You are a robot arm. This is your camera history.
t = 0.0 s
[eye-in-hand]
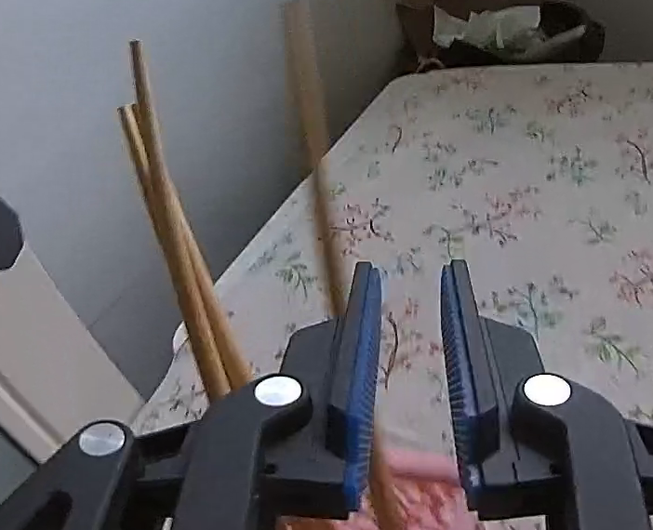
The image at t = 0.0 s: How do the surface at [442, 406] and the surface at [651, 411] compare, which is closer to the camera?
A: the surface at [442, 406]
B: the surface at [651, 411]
B
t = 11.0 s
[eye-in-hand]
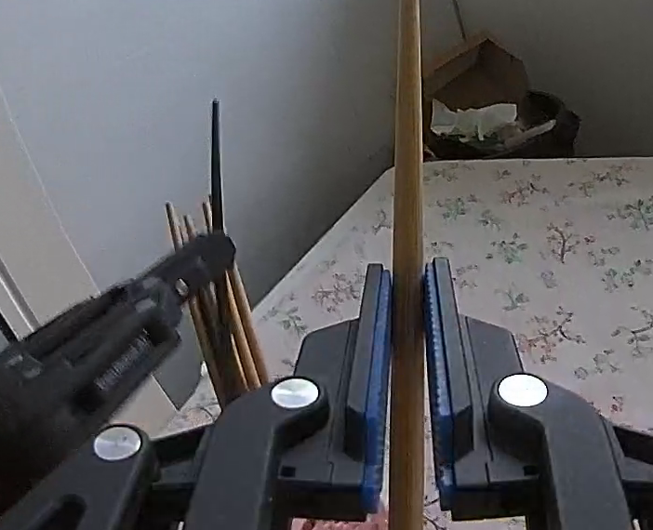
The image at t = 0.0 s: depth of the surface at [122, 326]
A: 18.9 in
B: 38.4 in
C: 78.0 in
A
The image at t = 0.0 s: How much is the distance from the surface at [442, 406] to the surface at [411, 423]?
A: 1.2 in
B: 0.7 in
B
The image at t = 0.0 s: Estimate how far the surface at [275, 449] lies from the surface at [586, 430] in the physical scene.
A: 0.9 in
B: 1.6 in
B
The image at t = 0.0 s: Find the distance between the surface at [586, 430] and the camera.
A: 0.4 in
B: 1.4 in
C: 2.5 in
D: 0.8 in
C
